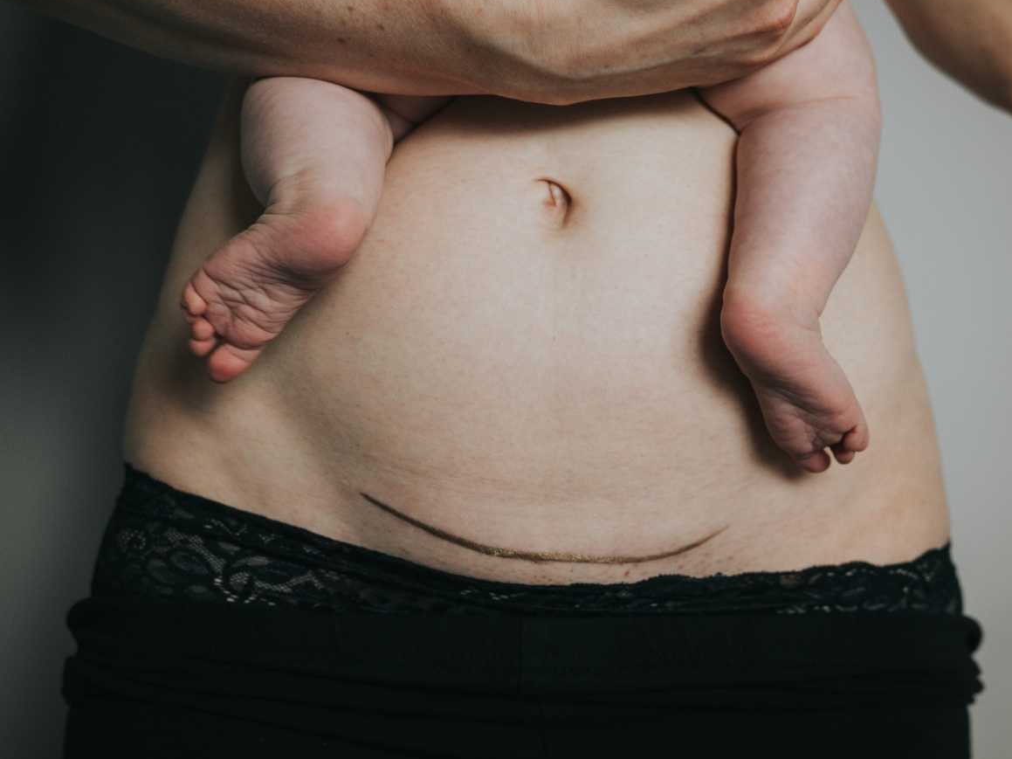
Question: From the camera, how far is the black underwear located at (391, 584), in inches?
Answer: around 32.0 in

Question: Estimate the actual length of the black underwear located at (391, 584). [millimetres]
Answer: around 340 mm

